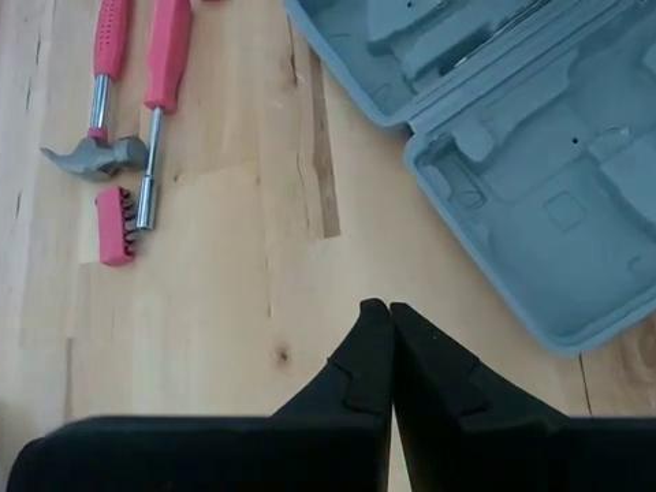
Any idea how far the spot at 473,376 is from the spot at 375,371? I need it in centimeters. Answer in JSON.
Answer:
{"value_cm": 1.5}
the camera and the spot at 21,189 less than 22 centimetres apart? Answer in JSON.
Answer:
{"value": false}
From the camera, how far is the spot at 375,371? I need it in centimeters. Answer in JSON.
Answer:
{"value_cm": 7.0}
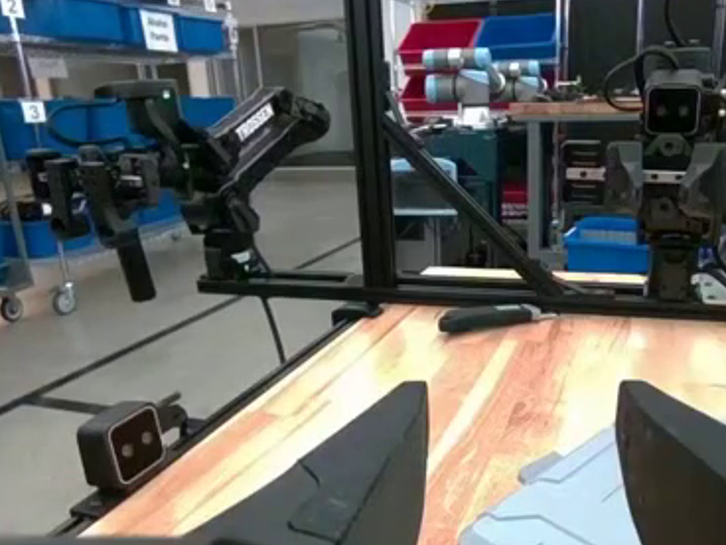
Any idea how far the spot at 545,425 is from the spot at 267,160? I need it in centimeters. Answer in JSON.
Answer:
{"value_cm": 58.5}
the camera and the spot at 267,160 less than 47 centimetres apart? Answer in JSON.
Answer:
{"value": false}
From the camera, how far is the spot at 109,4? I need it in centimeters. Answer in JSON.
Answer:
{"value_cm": 299.2}
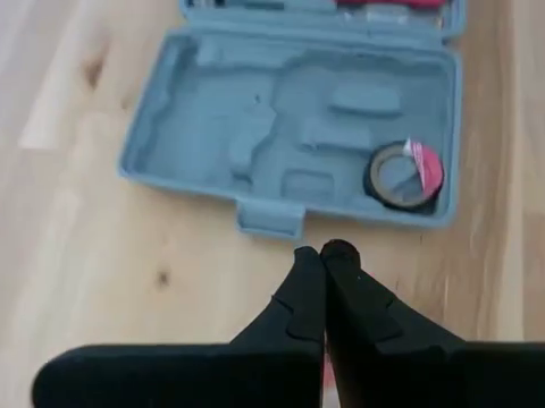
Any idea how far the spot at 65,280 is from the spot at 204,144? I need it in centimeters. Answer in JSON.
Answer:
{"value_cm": 12.8}
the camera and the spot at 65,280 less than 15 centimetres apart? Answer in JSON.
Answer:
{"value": false}
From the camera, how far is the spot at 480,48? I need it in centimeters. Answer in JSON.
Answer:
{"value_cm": 26.0}
